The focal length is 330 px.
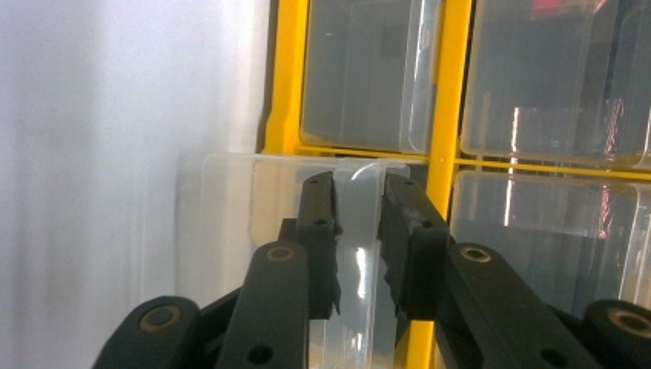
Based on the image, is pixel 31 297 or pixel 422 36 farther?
pixel 422 36

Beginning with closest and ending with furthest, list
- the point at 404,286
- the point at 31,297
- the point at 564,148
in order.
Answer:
the point at 404,286, the point at 31,297, the point at 564,148

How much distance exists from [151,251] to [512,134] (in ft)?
0.601

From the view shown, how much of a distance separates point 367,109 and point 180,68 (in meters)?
0.100

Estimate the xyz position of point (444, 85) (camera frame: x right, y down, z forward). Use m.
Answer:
(0.061, -0.050, 0.169)

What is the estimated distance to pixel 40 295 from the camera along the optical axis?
0.119 meters

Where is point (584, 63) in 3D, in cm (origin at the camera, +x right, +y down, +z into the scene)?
(11.7, -5.4, 15.0)

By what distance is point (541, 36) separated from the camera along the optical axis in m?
0.157

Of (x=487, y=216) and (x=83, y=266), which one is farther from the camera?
(x=487, y=216)

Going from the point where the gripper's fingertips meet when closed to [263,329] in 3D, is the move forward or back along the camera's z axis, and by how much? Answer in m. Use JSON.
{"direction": "back", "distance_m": 0.061}

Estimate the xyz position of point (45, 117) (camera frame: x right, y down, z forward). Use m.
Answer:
(-0.096, -0.023, 0.113)

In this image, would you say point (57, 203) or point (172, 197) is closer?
point (57, 203)

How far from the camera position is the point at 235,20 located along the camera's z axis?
18.6cm

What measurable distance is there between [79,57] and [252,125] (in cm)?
10.1

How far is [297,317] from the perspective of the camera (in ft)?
0.175

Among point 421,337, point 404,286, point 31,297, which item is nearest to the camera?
point 404,286

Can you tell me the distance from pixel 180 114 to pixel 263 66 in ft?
0.238

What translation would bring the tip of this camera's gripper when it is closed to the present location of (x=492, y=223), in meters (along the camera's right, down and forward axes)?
(0.076, 0.014, 0.056)

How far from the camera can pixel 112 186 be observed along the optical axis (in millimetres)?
137

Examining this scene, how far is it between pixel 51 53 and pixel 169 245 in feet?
0.305

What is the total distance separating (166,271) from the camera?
165 mm

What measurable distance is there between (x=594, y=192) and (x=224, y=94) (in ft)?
0.620

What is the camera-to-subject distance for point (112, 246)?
14.0cm

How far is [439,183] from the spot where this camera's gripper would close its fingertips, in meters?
0.078

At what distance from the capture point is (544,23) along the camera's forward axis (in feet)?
0.511

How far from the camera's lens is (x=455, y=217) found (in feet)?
0.573

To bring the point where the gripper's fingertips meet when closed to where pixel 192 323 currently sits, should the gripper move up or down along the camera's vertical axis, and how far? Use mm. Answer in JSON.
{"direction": "down", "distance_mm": 17}
